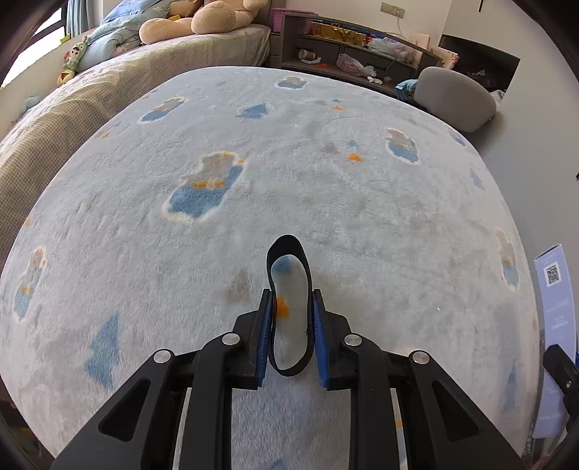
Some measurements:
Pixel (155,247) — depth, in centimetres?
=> 13.9cm.
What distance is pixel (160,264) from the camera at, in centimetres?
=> 13.3cm.
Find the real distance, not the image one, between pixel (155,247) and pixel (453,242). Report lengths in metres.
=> 0.259m.
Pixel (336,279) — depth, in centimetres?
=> 14.3cm.
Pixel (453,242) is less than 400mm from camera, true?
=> Yes.
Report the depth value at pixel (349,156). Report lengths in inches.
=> 8.5in.
